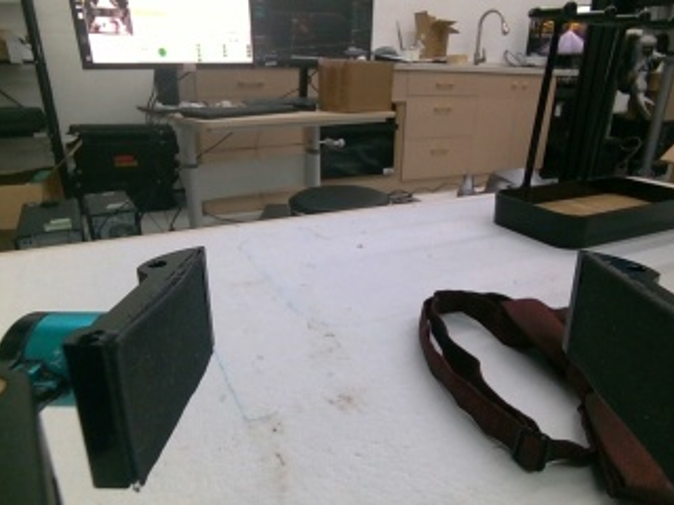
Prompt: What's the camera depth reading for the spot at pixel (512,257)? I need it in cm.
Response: Approx. 36.6 cm.

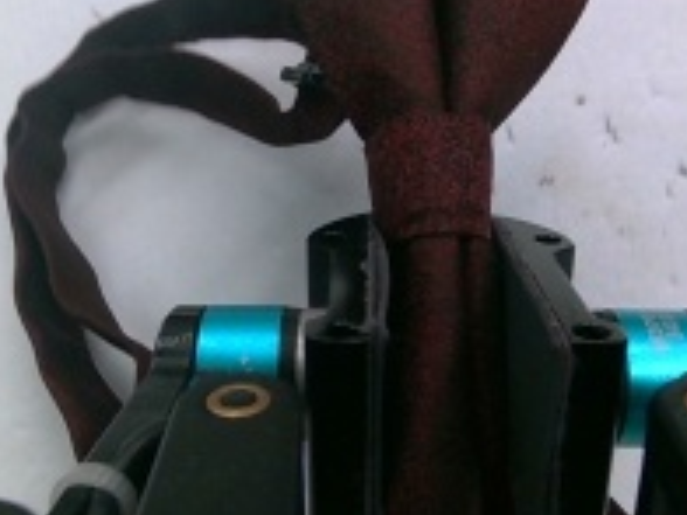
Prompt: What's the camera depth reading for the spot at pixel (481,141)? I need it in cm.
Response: Approx. 9.0 cm.

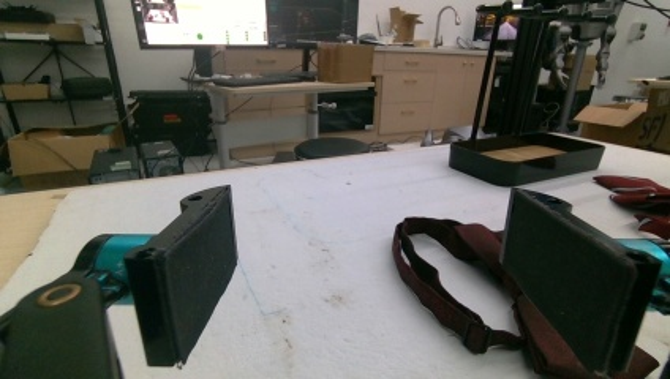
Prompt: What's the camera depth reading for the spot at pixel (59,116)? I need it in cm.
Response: Approx. 241.4 cm.

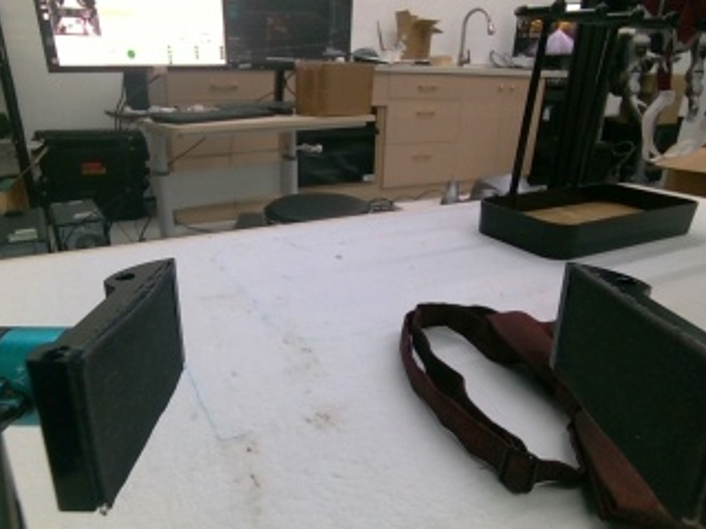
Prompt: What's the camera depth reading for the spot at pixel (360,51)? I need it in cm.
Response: Approx. 283.7 cm.

